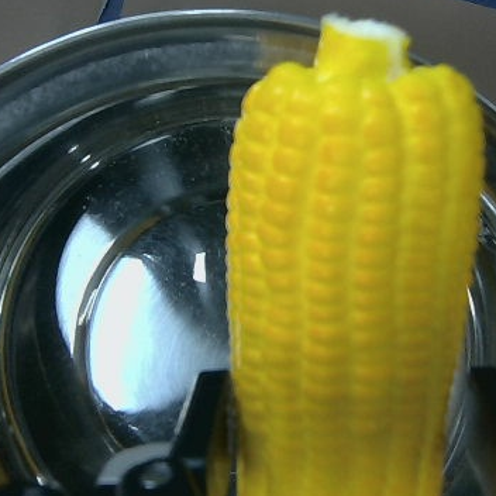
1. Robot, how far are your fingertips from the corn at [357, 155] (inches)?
2.6
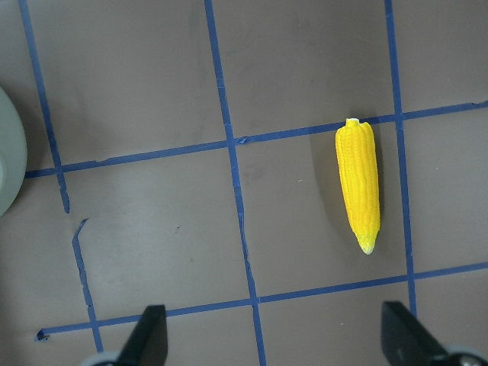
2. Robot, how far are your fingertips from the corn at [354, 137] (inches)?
13.3
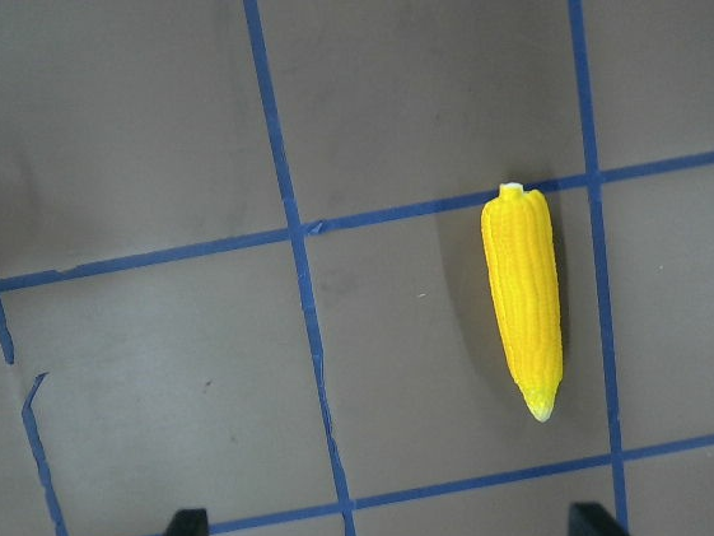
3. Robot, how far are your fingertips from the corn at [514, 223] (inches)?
12.1
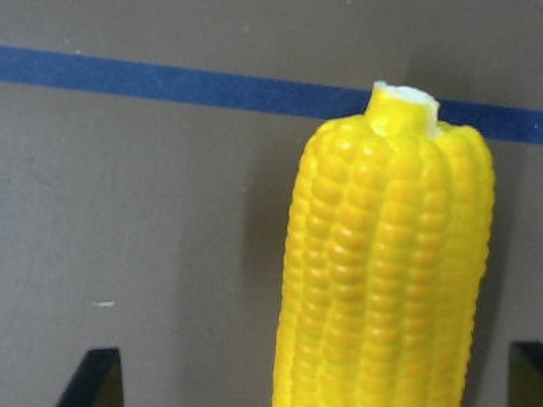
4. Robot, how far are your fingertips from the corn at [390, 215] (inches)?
1.8
